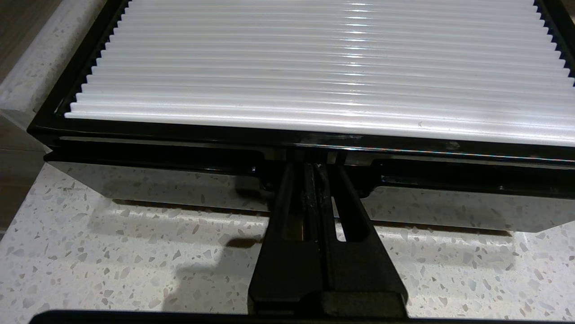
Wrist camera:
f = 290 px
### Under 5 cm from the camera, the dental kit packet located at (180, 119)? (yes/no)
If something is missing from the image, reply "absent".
absent

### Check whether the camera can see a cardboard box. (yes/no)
no

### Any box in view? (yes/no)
yes

